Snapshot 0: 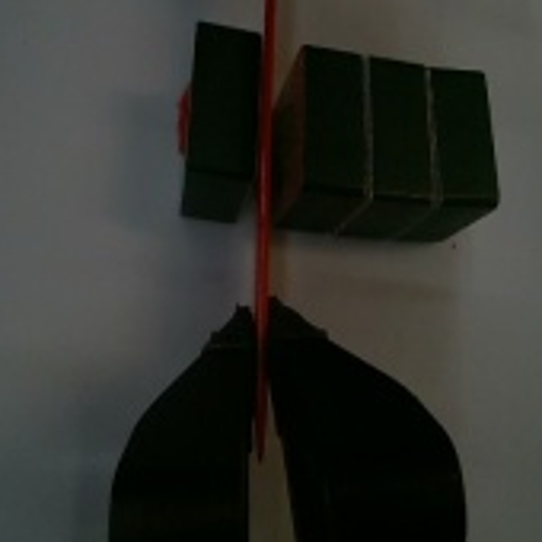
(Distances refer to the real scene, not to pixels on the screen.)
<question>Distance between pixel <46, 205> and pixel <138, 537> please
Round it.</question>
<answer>11 cm</answer>
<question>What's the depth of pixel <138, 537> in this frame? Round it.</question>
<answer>7 cm</answer>
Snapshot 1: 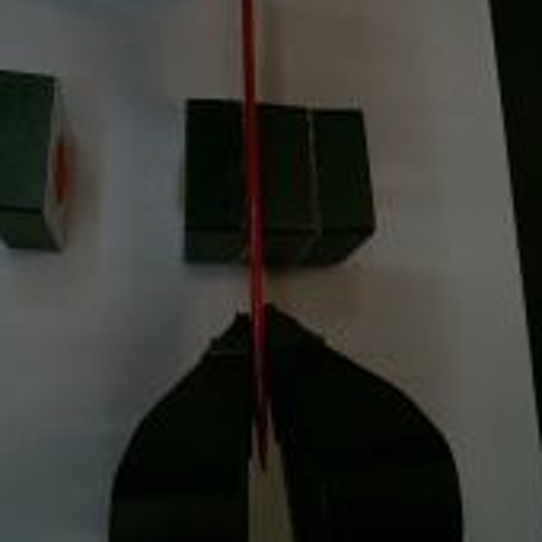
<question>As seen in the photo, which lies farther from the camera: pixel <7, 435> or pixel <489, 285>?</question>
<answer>pixel <489, 285></answer>
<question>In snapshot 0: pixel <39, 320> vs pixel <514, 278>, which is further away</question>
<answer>pixel <514, 278></answer>
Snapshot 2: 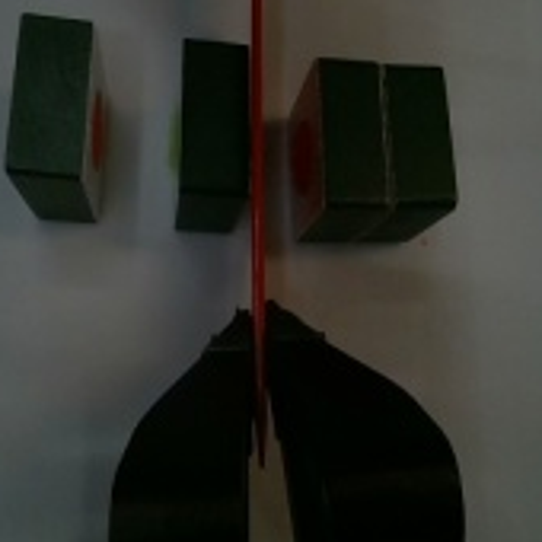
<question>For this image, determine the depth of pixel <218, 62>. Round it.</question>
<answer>13 cm</answer>
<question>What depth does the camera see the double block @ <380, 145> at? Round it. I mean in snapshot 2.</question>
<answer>14 cm</answer>
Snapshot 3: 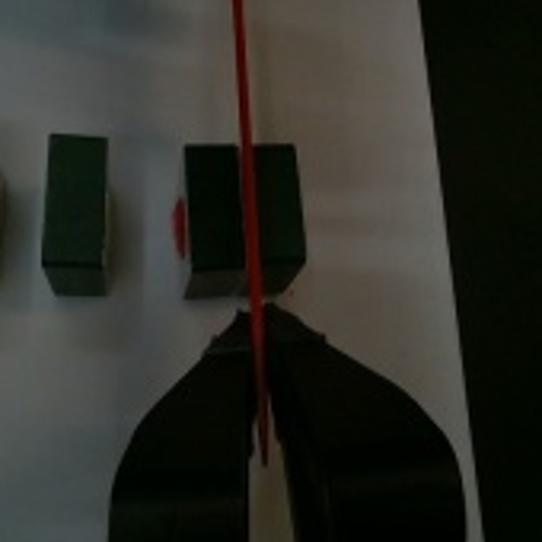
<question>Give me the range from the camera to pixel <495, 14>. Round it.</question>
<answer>25 cm</answer>
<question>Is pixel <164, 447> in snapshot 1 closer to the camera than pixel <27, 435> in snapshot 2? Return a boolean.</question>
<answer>true</answer>
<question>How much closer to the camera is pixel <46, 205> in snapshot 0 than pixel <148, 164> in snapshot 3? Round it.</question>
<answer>4 cm</answer>
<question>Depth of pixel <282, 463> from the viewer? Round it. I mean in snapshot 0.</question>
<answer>15 cm</answer>
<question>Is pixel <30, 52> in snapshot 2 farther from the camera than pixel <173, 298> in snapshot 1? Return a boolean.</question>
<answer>false</answer>
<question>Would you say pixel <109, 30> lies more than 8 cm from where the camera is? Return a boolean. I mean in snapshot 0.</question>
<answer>true</answer>
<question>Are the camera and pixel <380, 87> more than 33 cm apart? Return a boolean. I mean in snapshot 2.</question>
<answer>false</answer>
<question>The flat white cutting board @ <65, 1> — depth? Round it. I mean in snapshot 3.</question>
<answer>20 cm</answer>
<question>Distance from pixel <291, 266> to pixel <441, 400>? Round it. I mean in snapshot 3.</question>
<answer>8 cm</answer>
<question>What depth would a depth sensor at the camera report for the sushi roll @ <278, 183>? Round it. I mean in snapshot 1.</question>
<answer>16 cm</answer>
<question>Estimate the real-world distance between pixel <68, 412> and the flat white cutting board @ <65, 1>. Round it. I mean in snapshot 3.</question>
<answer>12 cm</answer>
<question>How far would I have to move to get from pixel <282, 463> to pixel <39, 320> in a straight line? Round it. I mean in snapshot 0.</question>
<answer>8 cm</answer>
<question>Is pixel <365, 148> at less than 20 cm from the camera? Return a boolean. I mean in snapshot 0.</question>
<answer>true</answer>
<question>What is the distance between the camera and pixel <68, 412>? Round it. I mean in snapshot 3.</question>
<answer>17 cm</answer>
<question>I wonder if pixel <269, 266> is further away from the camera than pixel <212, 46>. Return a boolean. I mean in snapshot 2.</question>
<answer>true</answer>
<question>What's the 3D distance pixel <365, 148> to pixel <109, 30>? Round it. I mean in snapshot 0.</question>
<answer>9 cm</answer>
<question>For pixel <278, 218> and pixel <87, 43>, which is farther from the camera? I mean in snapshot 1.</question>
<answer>pixel <87, 43></answer>
